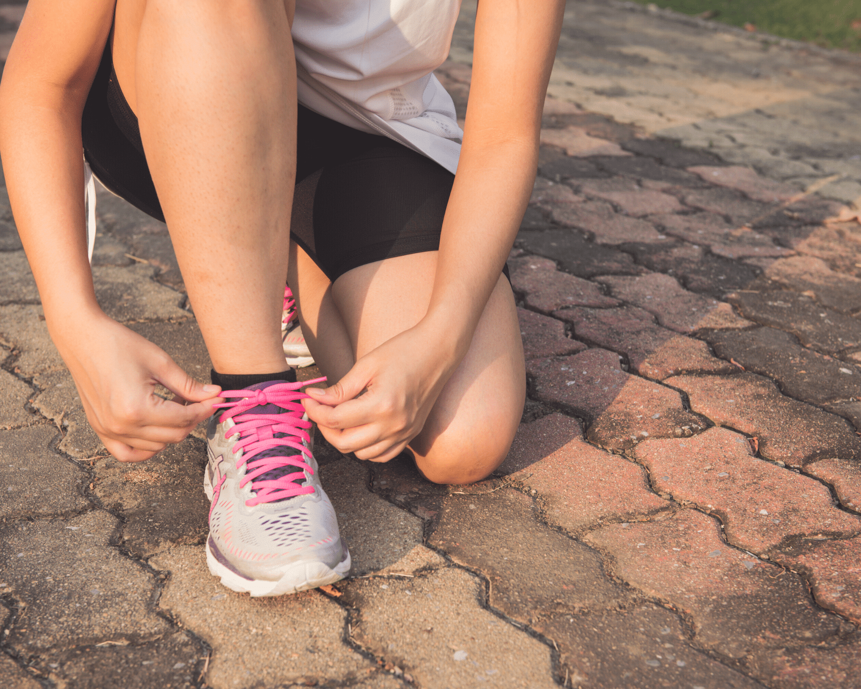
Between the black shorts located at 329,181 and the shoe outsole located at 286,581, the one lying at greater depth is the black shorts.
From the viewpoint of this photo, the running shoe located at 268,495 is 93.1 cm away.
The z-distance from the camera to the pink shoelace located at 267,440 is 94.9 cm.
From where the picture was taken, the black ankle sock located at 249,379 is about 96.2 cm away.
